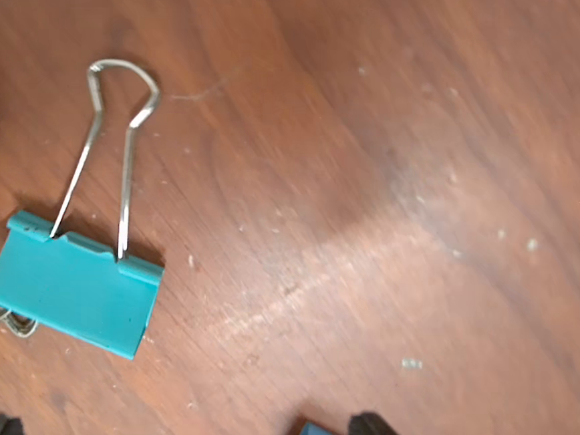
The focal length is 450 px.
is the point at 431,205 more distant from the lens than the point at 3,400
Answer in JSON.

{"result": false}

Estimate the distance from the camera to the teal clip located at 75,282. Give it in inches. Answer in JSON.

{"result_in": 5}

Verify: the point at 349,393 has smaller depth from the camera than the point at 435,132. Answer in JSON.

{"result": false}

